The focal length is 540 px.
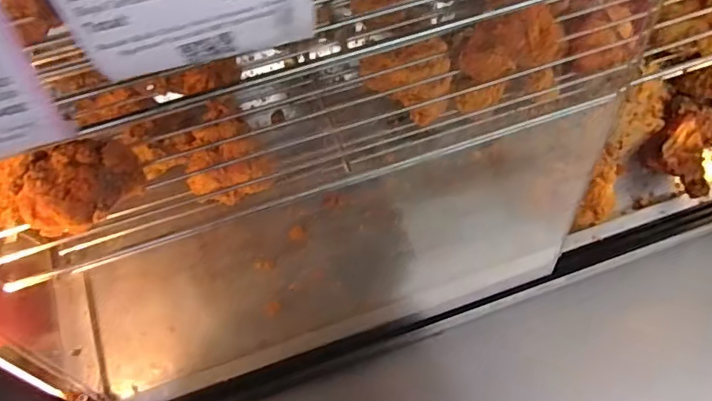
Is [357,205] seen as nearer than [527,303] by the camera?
Yes

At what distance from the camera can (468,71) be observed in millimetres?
441

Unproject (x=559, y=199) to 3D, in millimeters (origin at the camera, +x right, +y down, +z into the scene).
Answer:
(202, -1, 535)

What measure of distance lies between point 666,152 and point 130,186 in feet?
1.695

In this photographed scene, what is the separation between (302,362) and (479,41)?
0.341 meters

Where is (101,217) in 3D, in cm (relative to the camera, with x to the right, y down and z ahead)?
(-18.2, 1.2, 38.6)

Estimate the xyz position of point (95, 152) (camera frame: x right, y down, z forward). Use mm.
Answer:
(-186, -34, 386)

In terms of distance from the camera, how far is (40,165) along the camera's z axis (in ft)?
1.246

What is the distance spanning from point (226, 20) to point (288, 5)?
2.2 cm

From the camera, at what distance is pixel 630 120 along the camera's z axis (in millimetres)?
616

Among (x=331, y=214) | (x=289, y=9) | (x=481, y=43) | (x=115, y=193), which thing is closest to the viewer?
(x=289, y=9)

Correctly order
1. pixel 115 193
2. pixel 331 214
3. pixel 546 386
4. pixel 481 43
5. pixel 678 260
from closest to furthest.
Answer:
pixel 115 193 < pixel 481 43 < pixel 331 214 < pixel 678 260 < pixel 546 386

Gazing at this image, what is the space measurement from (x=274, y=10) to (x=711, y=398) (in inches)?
41.24

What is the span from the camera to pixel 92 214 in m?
0.380

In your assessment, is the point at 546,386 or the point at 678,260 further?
the point at 546,386

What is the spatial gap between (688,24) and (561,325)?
0.625m

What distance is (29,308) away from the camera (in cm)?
54.5

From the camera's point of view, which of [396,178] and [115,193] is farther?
[396,178]

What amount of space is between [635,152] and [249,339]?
1.518 ft

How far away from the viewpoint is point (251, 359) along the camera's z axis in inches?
20.42

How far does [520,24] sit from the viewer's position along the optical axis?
0.431 metres

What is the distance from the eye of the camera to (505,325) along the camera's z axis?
1.031 metres

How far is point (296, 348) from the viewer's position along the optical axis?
524mm
